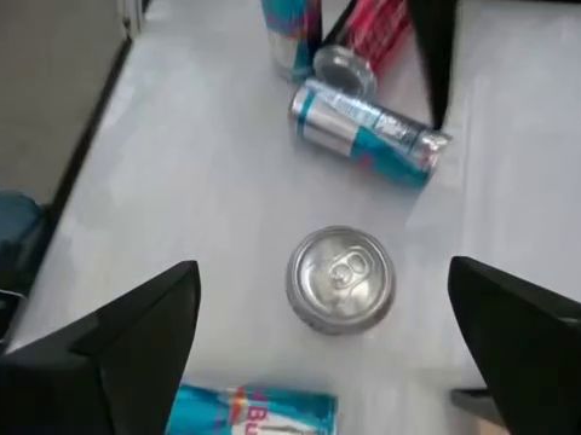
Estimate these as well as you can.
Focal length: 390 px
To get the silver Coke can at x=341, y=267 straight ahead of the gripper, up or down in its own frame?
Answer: down
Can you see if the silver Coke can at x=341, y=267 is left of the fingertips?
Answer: No.
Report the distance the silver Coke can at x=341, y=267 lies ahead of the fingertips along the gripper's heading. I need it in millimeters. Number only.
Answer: 104
